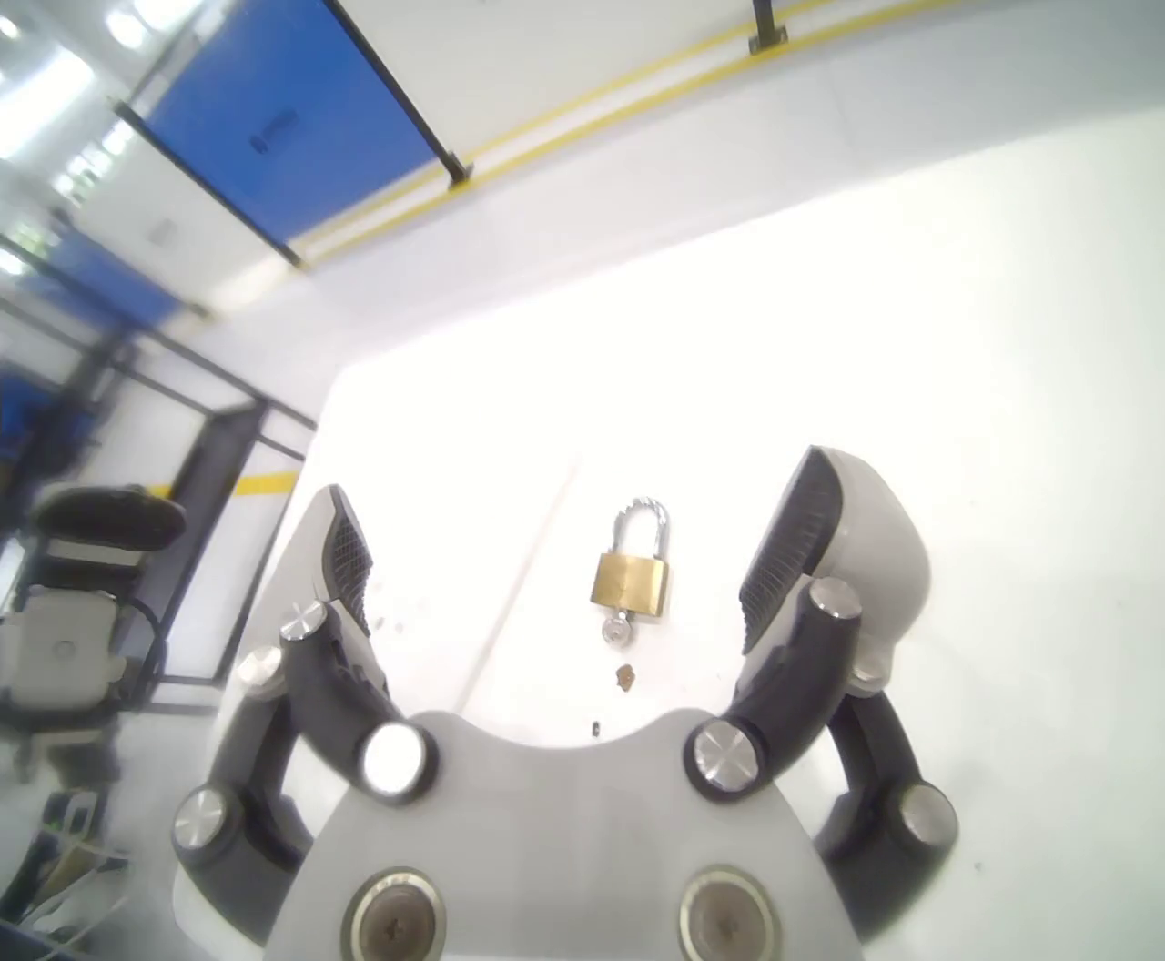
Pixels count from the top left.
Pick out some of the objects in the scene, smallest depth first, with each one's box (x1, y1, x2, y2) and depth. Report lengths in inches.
1. brass padlock: [591, 498, 669, 645]; 10.5 in
2. white partition panel: [166, 445, 299, 679]; 62.2 in
3. white partition panel: [343, 0, 753, 154]; 71.1 in
4. blue partition panel: [144, 0, 433, 243]; 79.2 in
5. white partition panel: [76, 137, 287, 310]; 101.0 in
6. white partition panel: [76, 381, 205, 486]; 102.5 in

